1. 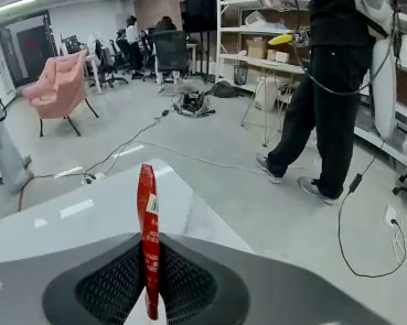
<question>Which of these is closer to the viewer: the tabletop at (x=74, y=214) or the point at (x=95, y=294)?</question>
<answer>the point at (x=95, y=294)</answer>
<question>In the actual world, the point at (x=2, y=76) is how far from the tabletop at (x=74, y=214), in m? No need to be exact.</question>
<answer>roughly 5.9 m</answer>
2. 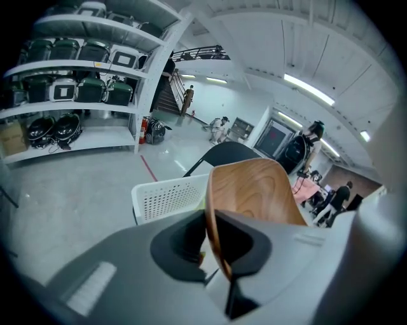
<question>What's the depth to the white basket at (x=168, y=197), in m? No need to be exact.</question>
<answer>roughly 0.3 m</answer>
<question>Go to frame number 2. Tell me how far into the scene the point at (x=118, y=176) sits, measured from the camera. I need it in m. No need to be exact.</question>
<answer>roughly 0.8 m</answer>
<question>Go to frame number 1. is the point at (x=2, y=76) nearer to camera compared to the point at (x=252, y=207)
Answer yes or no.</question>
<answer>no</answer>
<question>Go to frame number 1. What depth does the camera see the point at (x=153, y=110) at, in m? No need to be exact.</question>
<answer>roughly 2.0 m</answer>
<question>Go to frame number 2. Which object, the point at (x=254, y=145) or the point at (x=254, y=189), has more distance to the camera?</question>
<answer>the point at (x=254, y=145)</answer>
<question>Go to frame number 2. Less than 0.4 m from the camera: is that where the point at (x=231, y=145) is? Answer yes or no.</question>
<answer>no</answer>
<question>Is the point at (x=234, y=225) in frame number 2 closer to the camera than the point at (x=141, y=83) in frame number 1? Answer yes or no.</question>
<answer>yes</answer>
